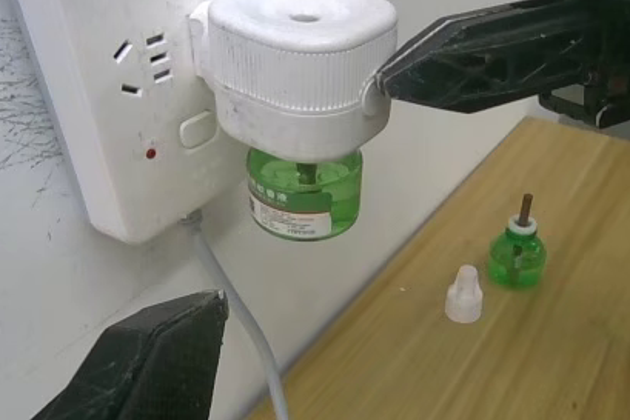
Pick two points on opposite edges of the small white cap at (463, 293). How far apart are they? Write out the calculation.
Actual size ≈ 4.3 cm
Edges: (463, 265), (463, 323)
Size in pixels = 323 − 265 = 58 px
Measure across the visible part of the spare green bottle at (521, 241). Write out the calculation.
Actual size ≈ 3.7 cm
Edges: (492, 241), (542, 241)
Size in pixels = 542 − 492 = 50 px
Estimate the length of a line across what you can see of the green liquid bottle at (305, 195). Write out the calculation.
Actual size ≈ 3.9 cm
Edges: (249, 195), (359, 196)
Size in pixels = √((359 − 249)² + (196 − 195)²) = 110 px
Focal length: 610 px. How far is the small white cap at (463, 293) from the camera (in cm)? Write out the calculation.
Depth = focal length × actual size ÷ size in pixels = 610 × 4.3 ÷ 58 = 45.2 cm
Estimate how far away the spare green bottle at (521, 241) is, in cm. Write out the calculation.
Depth = focal length × actual size ÷ size in pixels = 610 × 3.7 ÷ 50 = 45.1 cm
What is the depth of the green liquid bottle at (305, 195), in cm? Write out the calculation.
Depth = focal length × actual size ÷ size in pixels = 610 × 3.9 ÷ 110 = 21.6 cm
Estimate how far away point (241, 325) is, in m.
0.335
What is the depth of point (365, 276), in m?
0.459
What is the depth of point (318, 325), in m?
0.418
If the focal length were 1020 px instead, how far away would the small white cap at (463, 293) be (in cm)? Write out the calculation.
Depth = focal length × actual size ÷ size in pixels = 1020 × 4.3 ÷ 58 = 75.6 cm
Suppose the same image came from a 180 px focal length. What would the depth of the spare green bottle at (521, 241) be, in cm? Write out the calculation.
Depth = focal length × actual size ÷ size in pixels = 180 × 3.7 ÷ 50 = 13.3 cm
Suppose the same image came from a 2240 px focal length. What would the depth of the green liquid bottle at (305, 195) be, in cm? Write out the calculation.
Depth = focal length × actual size ÷ size in pixels = 2240 × 3.9 ÷ 110 = 79.4 cm
